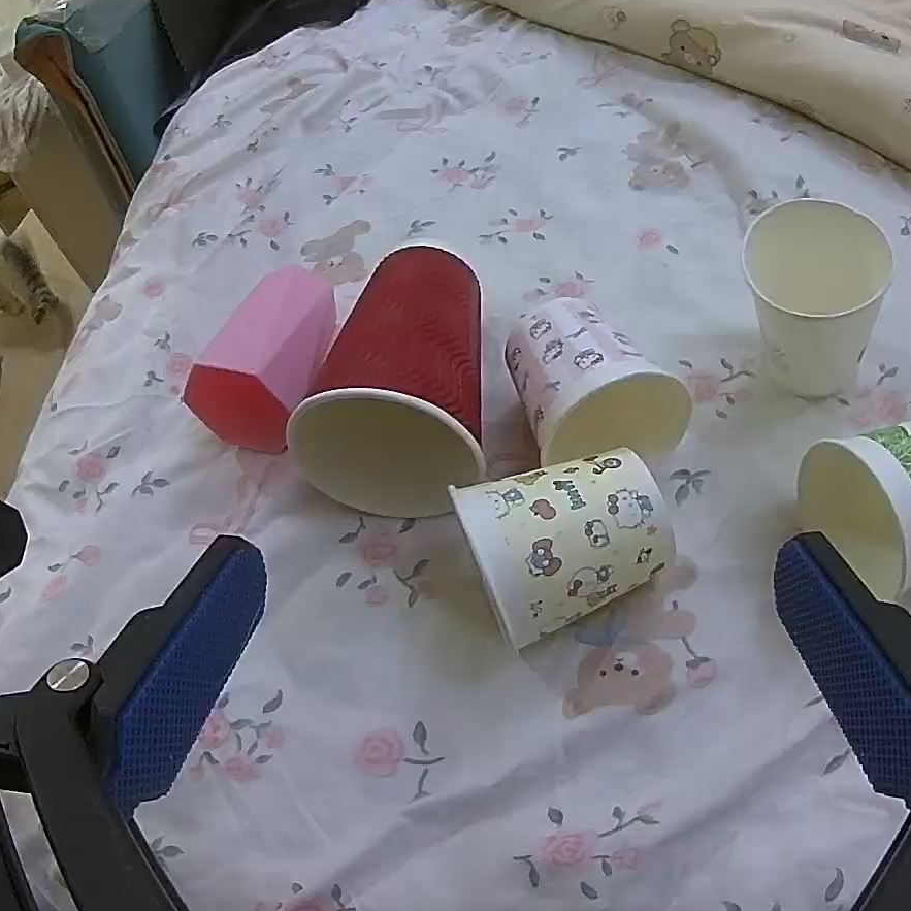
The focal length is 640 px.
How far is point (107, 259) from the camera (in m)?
0.91
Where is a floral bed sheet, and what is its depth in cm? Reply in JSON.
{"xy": [444, 790], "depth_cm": 20.3}
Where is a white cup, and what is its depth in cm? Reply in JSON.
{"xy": [820, 295], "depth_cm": 28.2}
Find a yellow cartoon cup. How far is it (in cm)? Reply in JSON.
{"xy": [567, 548], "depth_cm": 21.2}
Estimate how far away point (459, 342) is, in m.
0.29
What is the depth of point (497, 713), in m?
0.22
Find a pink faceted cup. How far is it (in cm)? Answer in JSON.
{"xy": [258, 362], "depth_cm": 29.3}
